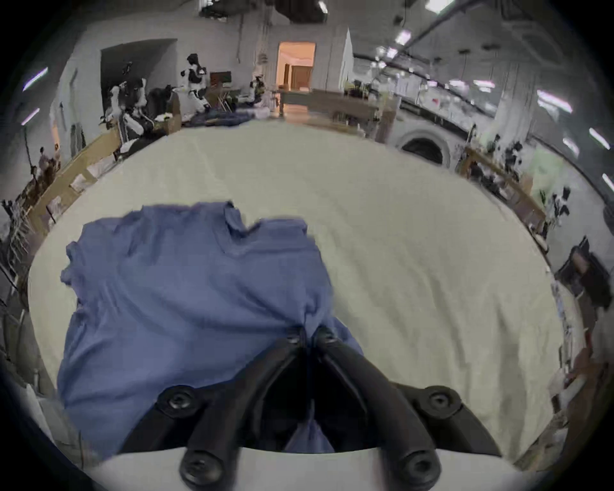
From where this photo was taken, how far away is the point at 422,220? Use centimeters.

I'd estimate 32.0 cm.

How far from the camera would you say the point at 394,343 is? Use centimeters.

Roughly 15.9 cm.

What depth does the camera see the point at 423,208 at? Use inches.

Looks like 13.9 in.

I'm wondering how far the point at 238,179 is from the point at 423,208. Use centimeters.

It comes to 39.7 cm.

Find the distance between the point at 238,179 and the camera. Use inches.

Close to 12.5 in.

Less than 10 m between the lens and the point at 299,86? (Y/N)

Y

